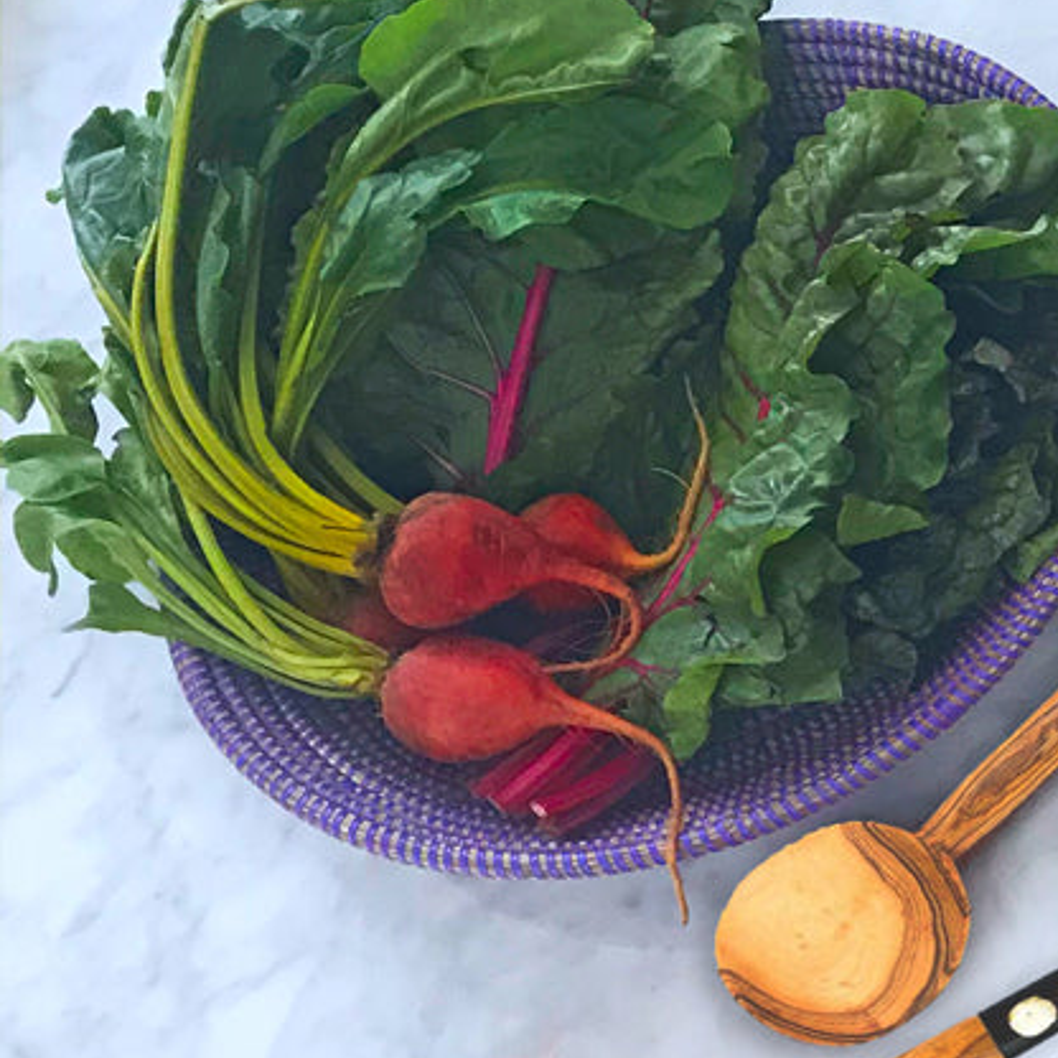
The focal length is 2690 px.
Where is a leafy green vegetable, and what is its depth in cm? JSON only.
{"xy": [896, 403], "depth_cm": 95.0}
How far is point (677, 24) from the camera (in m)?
1.010
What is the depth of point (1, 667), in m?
1.167
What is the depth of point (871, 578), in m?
0.990
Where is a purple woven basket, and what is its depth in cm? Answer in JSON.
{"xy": [759, 746], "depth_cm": 103.1}
